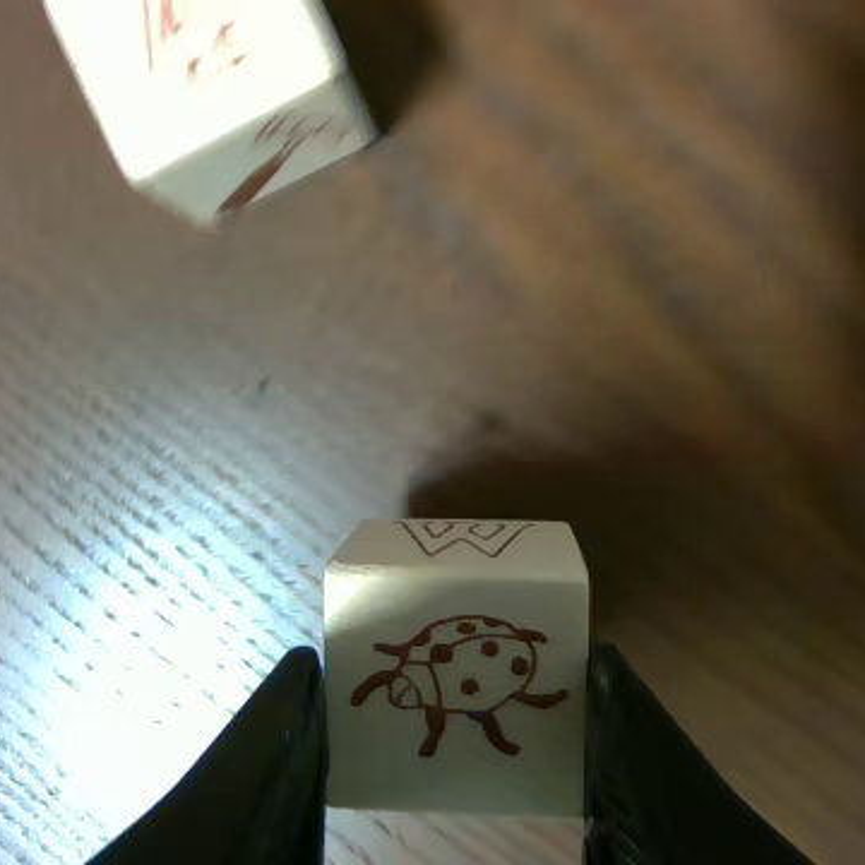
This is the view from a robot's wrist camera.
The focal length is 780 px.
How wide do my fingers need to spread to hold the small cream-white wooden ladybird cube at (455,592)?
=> Roughly 0.029 m.
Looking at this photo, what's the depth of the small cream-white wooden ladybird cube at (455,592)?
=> Roughly 0.089 m.
